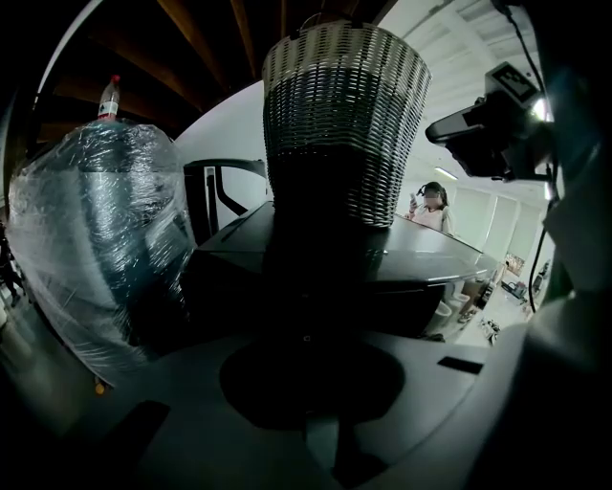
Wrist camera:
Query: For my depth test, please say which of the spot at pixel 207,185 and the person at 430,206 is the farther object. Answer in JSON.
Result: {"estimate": "person at 430,206"}
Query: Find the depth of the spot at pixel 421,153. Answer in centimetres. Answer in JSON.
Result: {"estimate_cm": 304.4}
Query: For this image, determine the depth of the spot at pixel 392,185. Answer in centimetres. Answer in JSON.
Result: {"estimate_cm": 25.6}
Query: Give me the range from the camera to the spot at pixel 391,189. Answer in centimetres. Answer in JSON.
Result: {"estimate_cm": 26.1}
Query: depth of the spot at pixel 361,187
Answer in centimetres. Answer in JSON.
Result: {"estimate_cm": 23.8}
